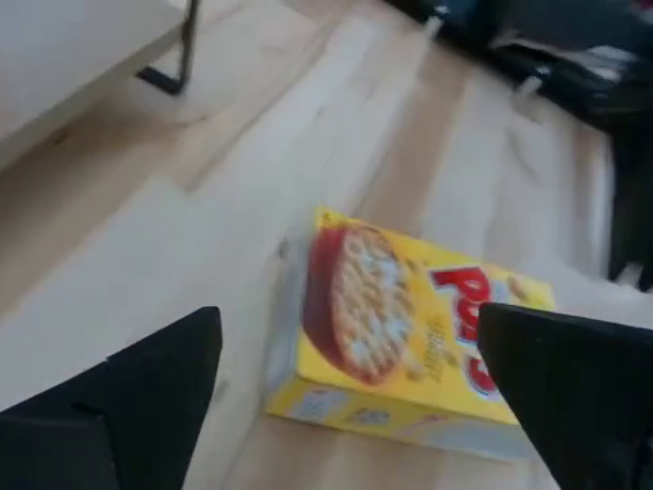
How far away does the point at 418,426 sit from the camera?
0.17 meters

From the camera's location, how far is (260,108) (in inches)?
10.49

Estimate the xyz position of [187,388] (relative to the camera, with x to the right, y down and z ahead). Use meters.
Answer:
(-0.027, 0.028, 0.084)

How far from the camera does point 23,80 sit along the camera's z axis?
15.1 centimetres

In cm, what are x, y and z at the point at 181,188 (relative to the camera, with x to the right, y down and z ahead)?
(-7.0, -2.7, 21.0)

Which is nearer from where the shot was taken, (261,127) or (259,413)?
(259,413)

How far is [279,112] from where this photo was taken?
0.27m

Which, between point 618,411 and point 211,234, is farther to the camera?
point 211,234

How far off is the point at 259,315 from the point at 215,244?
0.128ft

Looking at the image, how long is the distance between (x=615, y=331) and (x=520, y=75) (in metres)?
0.39

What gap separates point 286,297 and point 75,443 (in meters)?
0.14

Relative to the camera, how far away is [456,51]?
42.2 cm

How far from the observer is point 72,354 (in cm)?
15.0

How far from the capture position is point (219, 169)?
0.23 m

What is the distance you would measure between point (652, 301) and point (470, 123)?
0.563 ft

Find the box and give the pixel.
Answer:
[406,339]

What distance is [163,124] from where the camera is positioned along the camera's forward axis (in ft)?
0.75

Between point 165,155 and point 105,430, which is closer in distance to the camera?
point 105,430
